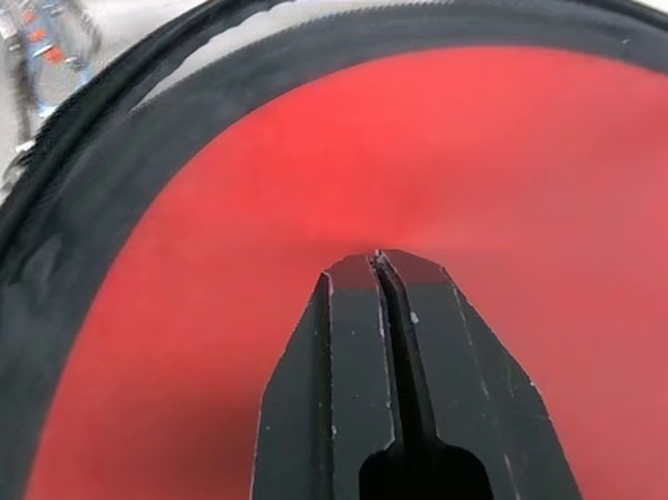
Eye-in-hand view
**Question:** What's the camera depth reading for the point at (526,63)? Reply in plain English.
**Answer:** Depth: 12.8 cm.

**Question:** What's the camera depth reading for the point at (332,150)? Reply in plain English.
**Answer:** Depth: 11.5 cm.

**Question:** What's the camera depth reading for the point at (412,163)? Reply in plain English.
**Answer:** Depth: 11.7 cm.

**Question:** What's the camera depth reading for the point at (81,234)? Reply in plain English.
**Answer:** Depth: 10.4 cm.

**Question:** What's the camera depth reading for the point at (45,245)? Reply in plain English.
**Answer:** Depth: 10.2 cm.

